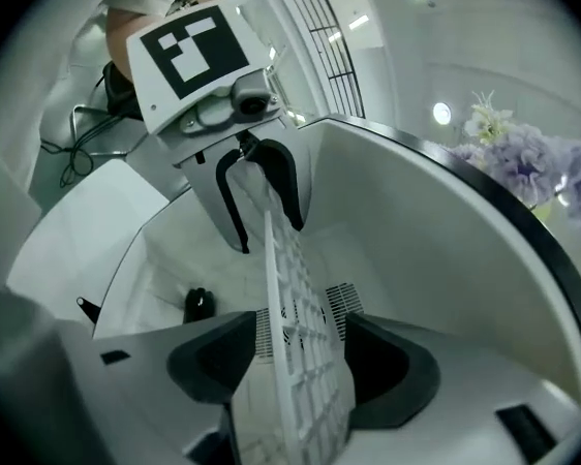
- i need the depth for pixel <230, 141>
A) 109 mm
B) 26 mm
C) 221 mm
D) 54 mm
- A)
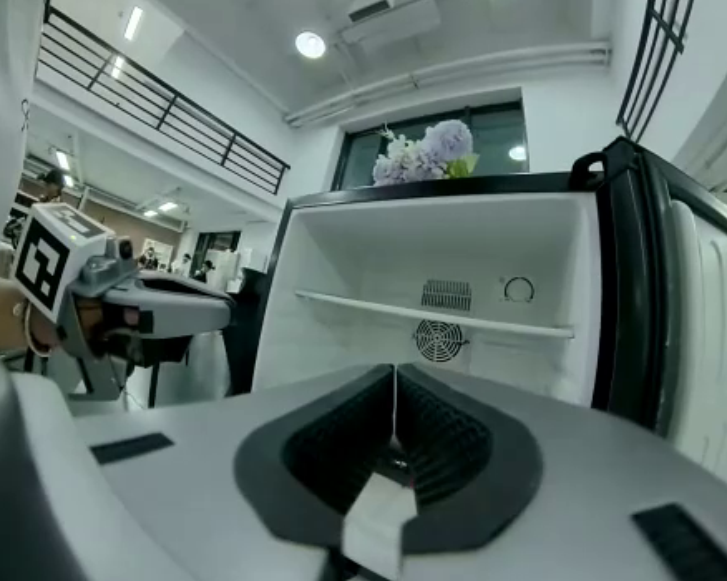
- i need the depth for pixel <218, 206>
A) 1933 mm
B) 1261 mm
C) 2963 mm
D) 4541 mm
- D)
